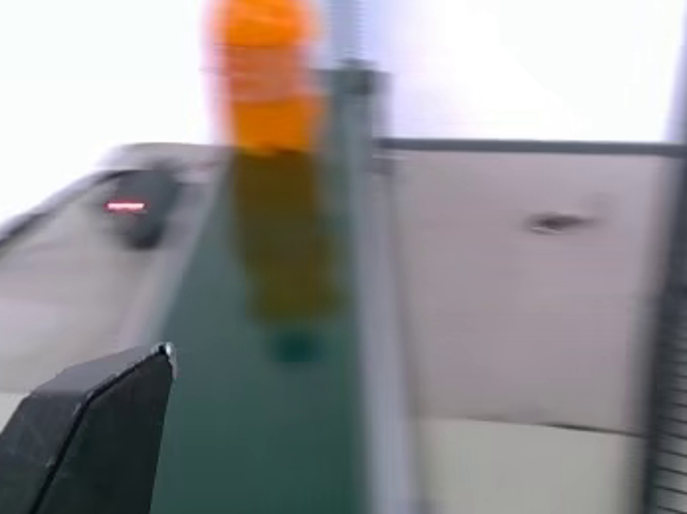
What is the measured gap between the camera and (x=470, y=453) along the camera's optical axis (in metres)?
0.323

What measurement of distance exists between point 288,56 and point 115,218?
0.499 ft

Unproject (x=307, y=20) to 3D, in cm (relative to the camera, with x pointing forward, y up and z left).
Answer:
(48.6, 14.1, 2.1)

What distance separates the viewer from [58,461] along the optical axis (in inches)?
2.67

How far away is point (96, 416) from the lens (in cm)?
7.5

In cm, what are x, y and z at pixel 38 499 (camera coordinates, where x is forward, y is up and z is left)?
(6.4, -2.0, 2.5)

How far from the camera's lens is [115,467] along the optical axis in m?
0.080

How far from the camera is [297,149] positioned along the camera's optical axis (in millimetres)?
475

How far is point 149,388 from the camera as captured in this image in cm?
9.4

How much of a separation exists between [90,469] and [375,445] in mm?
153

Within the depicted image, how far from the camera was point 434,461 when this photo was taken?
1.053 ft

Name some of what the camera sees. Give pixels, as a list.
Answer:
- conveyor (258, 509)

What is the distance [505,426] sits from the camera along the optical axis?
33.7 centimetres
